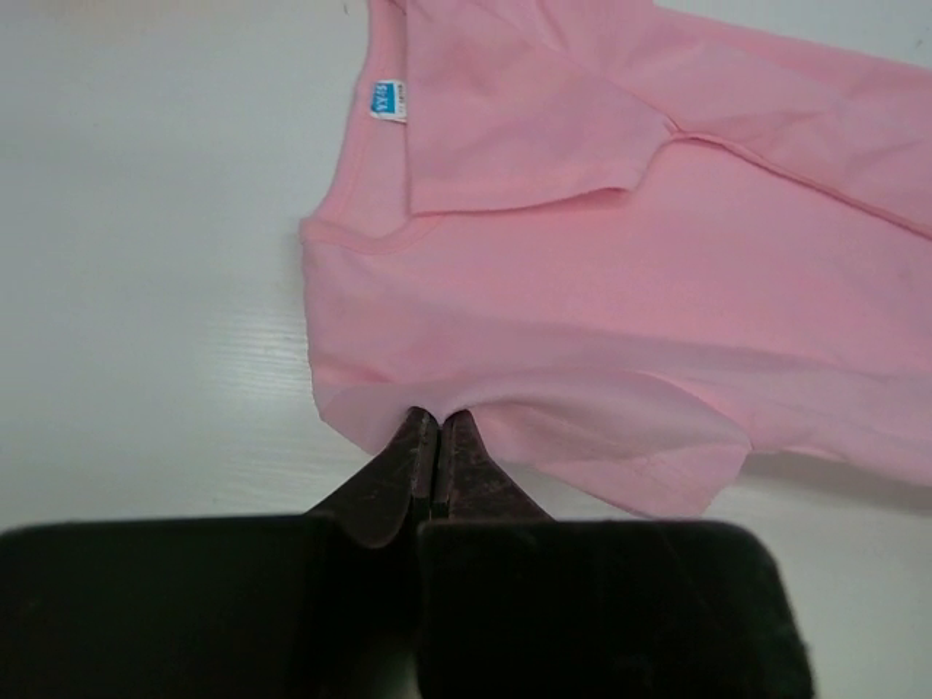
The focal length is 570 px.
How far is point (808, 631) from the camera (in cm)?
29.6
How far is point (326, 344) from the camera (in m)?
0.300
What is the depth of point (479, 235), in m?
0.320
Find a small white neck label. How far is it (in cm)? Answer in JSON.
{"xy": [382, 102], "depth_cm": 32.8}
